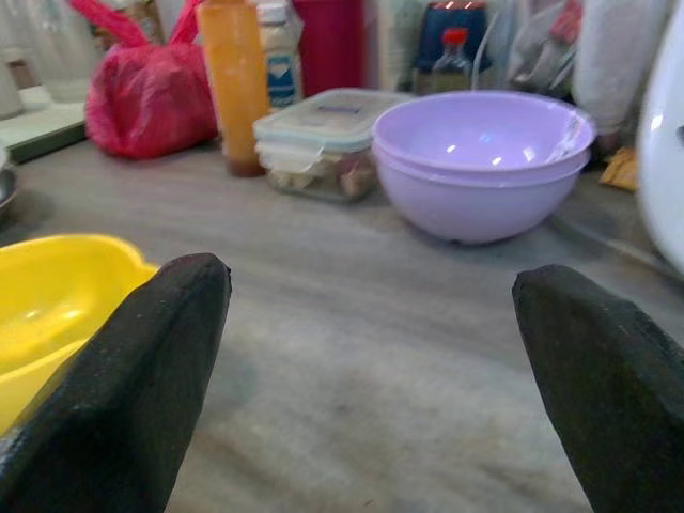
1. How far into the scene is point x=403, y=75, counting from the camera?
518mm.
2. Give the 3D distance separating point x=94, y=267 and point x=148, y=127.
286mm.
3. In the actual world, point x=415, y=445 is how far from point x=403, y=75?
455mm.
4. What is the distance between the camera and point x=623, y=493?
65mm.
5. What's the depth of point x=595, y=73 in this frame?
379mm.
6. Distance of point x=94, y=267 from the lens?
223mm.
